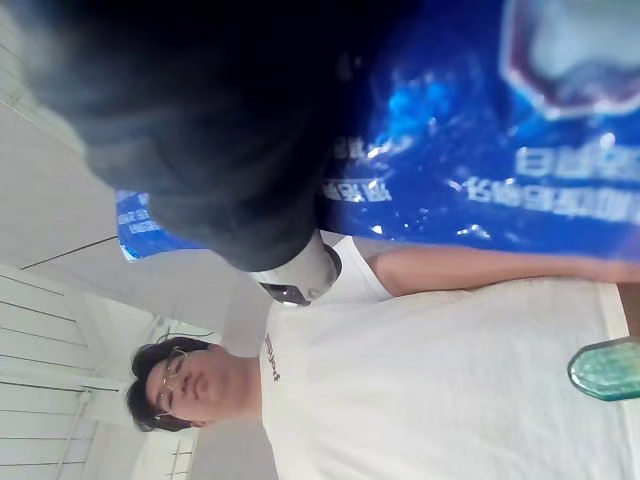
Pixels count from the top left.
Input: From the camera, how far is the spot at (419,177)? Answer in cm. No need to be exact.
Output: Depth: 7cm.
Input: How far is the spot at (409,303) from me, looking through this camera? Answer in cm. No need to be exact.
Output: The spot at (409,303) sits about 45cm away.
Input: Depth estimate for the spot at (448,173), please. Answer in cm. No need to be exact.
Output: 7cm or so.
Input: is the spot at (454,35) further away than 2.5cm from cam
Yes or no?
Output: yes
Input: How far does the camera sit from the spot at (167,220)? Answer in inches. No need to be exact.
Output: 3in, roughly.
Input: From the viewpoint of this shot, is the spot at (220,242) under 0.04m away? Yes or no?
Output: no
